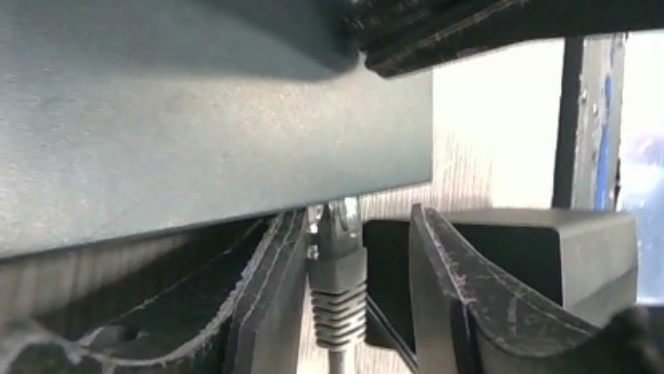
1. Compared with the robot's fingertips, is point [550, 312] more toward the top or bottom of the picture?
bottom
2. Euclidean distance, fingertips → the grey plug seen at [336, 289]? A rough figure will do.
2 cm
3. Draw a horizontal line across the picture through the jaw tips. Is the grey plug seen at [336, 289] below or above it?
below
